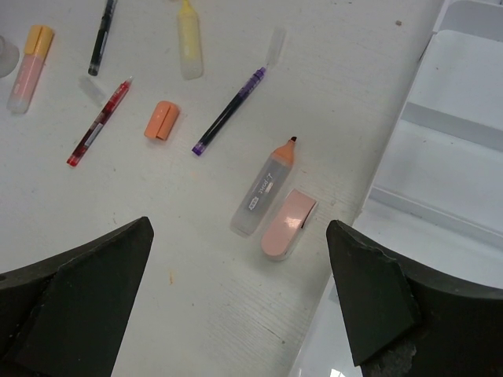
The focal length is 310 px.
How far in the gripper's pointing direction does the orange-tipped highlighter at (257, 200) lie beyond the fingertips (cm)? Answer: roughly 9.5 centimetres
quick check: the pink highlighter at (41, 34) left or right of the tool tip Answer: left
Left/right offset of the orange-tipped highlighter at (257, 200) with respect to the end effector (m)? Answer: right by 0.011 metres
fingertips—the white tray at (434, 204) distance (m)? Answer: roughly 0.200 metres
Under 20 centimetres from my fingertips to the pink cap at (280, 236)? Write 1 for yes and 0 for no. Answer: 1
